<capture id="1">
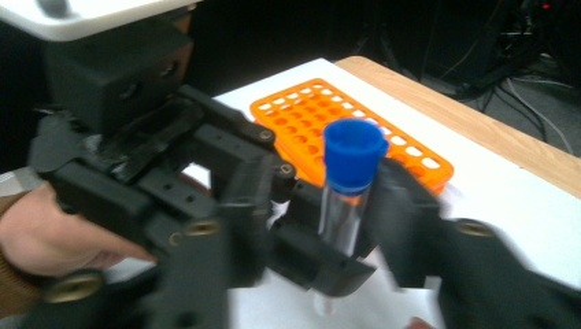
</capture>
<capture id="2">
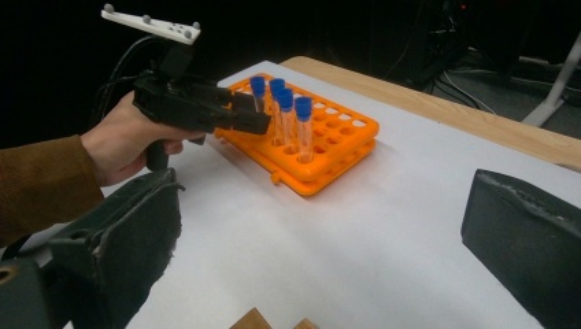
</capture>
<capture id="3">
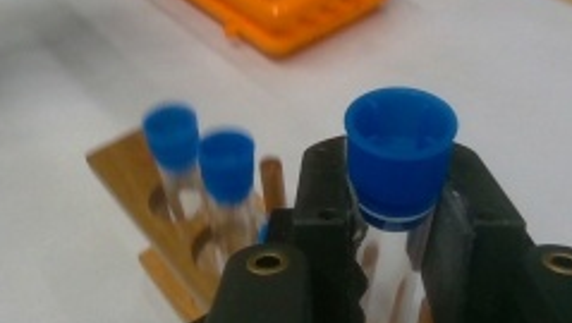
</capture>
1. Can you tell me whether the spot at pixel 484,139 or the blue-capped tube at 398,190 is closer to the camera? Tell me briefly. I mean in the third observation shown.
It's the blue-capped tube at 398,190.
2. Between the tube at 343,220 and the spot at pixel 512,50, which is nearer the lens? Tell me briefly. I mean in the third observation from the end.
The tube at 343,220 is closer.
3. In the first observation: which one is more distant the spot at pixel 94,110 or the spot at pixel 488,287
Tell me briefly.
I'd go with the spot at pixel 94,110.
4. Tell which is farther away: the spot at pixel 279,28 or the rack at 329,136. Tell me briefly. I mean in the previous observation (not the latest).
The farther one is the spot at pixel 279,28.
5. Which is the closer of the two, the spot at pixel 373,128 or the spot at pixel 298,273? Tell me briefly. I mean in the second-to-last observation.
That's the spot at pixel 298,273.
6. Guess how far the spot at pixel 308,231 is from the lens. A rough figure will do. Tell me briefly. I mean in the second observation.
30 cm.
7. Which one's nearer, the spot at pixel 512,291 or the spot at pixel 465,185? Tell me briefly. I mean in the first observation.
Going with the spot at pixel 512,291.
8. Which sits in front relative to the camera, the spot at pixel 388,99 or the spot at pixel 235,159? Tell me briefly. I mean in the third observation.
It looks like the spot at pixel 388,99 is nearer.
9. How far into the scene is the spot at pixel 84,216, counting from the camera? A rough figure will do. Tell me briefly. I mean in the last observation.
It's 30 cm away.
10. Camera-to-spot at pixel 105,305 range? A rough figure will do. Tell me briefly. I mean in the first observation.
It's about 6 cm away.
